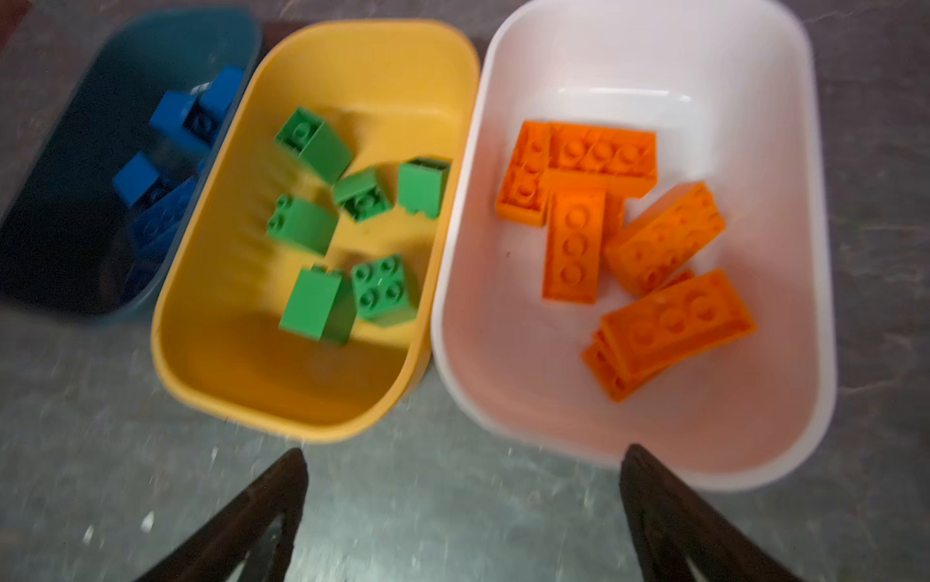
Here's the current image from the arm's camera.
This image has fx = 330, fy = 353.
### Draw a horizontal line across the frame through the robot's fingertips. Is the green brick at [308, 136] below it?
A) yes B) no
B)

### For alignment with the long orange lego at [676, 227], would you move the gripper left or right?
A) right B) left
A)

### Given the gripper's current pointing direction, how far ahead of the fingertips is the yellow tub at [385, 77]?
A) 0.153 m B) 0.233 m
B)

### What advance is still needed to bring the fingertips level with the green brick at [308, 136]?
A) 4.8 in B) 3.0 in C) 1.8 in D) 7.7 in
D)

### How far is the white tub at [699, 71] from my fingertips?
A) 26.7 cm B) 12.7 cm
A)

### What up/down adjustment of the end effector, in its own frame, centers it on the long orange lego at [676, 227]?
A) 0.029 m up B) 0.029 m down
A)

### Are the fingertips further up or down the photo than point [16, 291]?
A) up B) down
B)

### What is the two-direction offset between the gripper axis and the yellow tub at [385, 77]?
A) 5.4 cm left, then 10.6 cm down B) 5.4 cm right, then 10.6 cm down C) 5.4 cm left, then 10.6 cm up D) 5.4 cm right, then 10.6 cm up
C)

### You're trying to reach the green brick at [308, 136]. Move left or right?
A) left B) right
A)

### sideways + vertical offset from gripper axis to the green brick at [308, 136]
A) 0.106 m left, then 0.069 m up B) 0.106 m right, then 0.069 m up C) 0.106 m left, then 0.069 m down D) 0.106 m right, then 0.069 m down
A)

